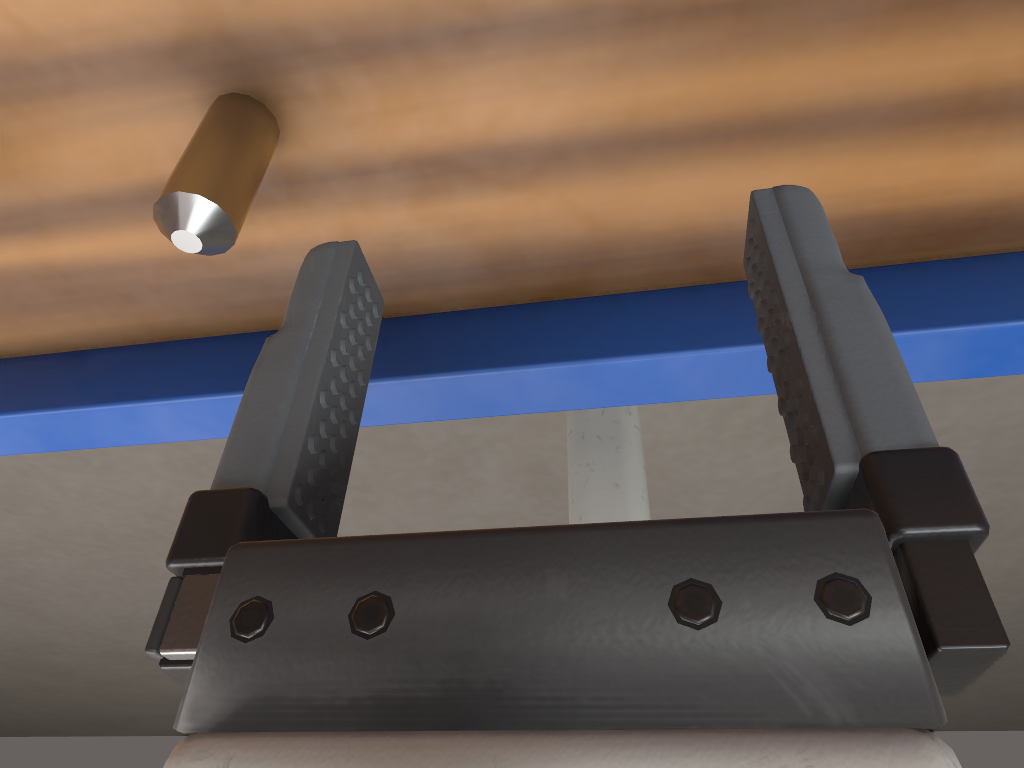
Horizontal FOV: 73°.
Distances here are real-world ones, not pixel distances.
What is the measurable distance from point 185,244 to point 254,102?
0.06m

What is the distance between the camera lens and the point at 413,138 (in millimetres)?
223

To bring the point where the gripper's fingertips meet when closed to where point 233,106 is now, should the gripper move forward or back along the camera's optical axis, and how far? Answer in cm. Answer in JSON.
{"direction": "forward", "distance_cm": 8.0}

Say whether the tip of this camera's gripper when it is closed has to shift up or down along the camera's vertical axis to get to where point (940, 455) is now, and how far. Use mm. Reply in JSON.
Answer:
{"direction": "down", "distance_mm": 33}

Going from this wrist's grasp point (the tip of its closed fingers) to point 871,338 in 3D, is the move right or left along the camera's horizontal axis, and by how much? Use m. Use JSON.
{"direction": "right", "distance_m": 0.040}

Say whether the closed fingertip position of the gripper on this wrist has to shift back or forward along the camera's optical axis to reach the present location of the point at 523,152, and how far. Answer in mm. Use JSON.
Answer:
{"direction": "forward", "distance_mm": 98}

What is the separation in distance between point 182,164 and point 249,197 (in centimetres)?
1.9

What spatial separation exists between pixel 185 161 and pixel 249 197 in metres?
0.02

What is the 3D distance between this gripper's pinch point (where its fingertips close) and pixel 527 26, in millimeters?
101

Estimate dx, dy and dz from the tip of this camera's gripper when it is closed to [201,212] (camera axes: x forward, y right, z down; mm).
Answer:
(55, -89, -21)

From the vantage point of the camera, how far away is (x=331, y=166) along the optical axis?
23.2 cm

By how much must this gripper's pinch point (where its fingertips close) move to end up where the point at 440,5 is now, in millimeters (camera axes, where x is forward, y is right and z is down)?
(63, -27, -80)

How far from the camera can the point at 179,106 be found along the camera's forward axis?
0.22m

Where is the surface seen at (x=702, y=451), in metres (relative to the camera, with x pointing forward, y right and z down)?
(1.887, 0.519, 0.184)

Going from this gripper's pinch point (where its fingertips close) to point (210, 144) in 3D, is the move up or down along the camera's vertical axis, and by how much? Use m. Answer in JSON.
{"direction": "up", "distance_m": 0.043}

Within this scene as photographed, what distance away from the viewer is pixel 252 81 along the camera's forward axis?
0.21 metres

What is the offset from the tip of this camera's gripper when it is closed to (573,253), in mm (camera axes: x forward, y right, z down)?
(130, 16, -24)

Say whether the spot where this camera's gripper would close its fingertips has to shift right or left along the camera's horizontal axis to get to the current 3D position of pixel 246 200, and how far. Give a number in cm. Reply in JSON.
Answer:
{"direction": "left", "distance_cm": 8.3}

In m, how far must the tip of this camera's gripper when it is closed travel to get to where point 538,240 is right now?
0.13

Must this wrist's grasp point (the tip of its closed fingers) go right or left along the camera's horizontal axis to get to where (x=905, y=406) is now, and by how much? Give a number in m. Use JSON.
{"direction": "right", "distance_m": 0.041}
